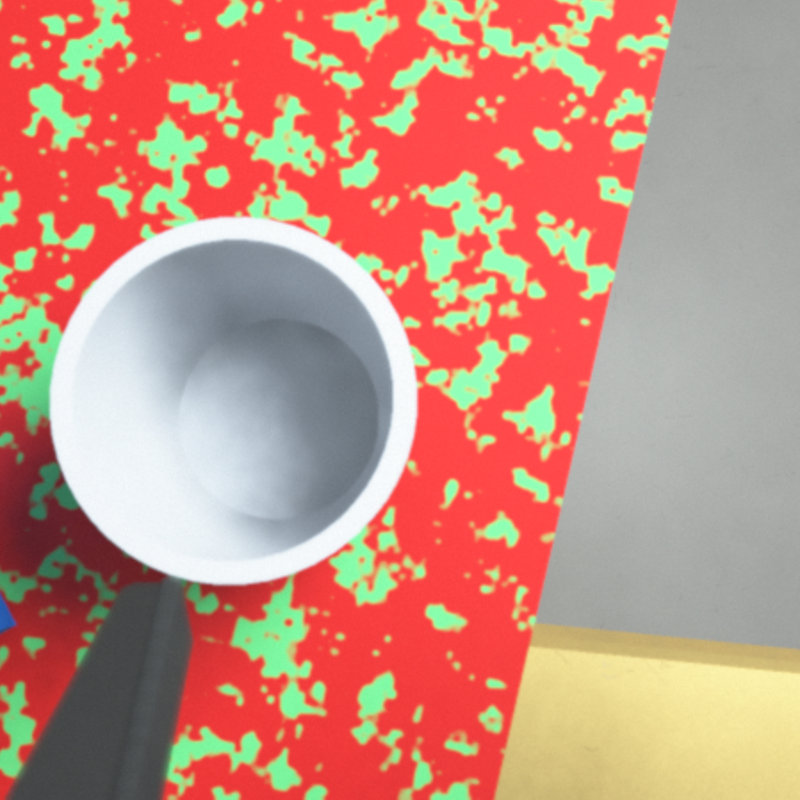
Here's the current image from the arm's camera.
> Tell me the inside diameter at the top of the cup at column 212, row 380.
Approximately 49 mm.
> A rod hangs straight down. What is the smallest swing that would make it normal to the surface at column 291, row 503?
Approximately 0 deg.
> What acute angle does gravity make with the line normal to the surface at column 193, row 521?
Approximately 82 deg.
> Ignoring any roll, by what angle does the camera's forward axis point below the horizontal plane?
Approximately 85 deg.
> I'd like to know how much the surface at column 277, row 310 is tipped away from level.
Approximately 78 deg.
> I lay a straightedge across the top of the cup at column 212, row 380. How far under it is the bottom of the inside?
Approximately 46 mm.
